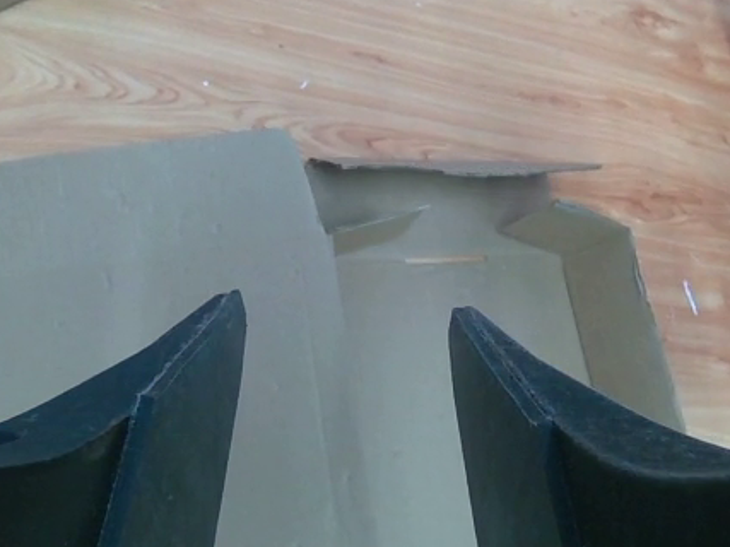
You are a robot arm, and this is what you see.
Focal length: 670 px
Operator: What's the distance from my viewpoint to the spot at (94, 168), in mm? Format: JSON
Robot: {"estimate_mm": 362}
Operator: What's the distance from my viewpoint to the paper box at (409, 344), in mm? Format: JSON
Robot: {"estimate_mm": 404}
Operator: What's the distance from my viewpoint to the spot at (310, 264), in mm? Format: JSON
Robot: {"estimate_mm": 333}
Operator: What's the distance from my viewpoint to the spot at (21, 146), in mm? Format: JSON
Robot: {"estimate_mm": 353}
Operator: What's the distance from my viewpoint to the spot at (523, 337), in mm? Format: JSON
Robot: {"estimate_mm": 436}
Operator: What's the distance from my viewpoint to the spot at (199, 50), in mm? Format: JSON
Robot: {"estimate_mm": 410}
